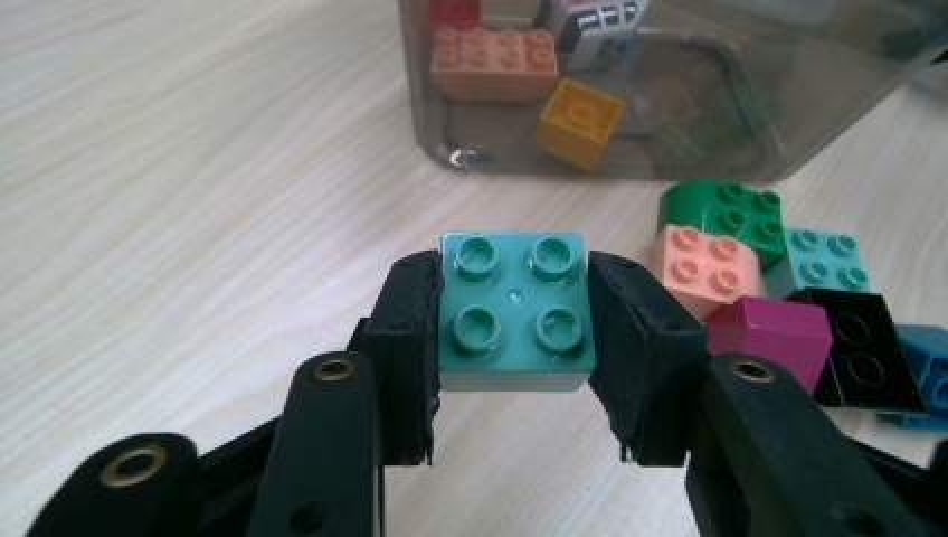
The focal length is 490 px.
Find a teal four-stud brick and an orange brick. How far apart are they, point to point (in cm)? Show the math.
Teal four-stud brick: at (515, 309), depth ~ 10.1 cm
Orange brick: at (495, 66), depth ~ 17.9 cm
Offset across the image ~ 8.3 cm
Depth offset = 17.9 - 10.1 = 7.8 cm
Straight-line distance = sqrt(offset across the image**2 + depth offset**2) = sqrt(8.3**2 + 7.8**2) = 11.4 cm
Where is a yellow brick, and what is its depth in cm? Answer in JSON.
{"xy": [580, 121], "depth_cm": 20.2}
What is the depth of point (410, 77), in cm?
19.9
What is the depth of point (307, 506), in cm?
4.9
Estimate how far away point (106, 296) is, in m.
0.19
